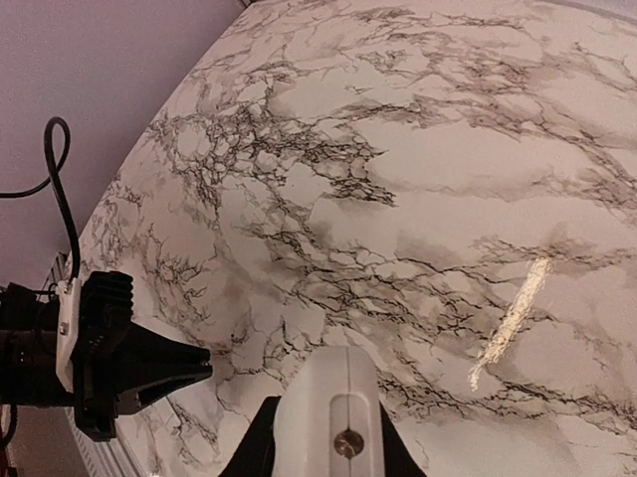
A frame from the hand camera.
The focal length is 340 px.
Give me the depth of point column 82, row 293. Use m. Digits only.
0.145
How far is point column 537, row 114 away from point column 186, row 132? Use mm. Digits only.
475
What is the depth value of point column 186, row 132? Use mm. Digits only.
501
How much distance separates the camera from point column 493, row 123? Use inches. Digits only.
10.0
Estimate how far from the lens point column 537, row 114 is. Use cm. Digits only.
23.6
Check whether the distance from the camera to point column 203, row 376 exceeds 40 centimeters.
No
